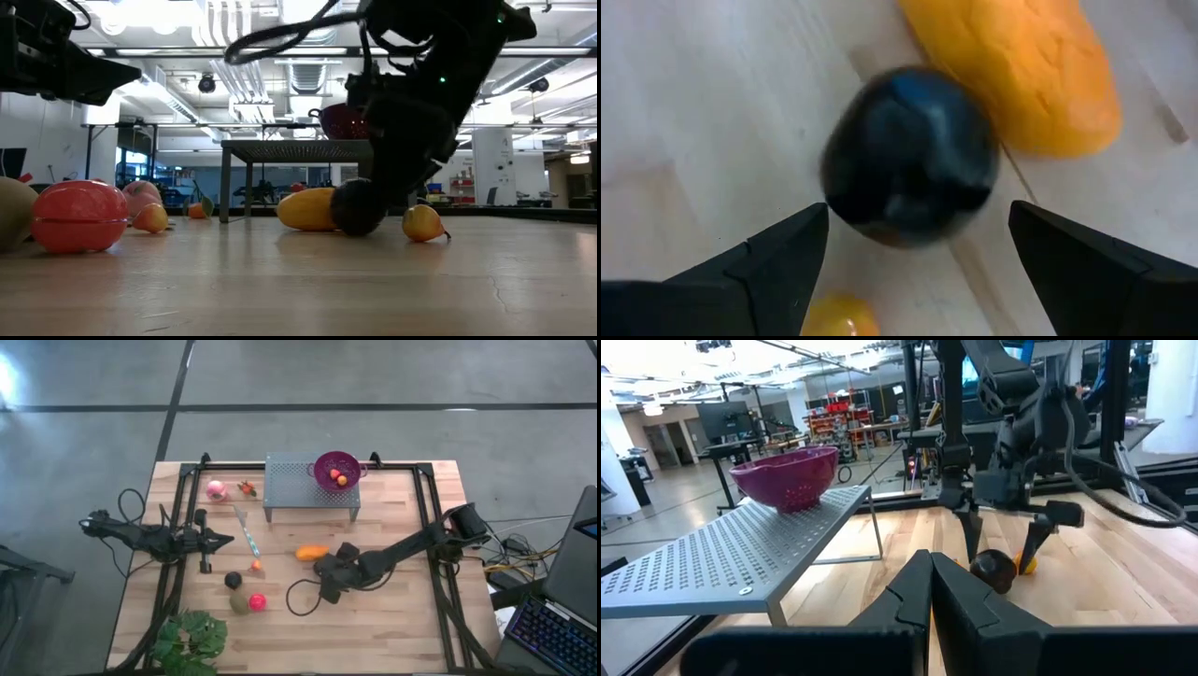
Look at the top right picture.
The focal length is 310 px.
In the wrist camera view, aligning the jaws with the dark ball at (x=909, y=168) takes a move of 7 mm to the left and 23 mm up.
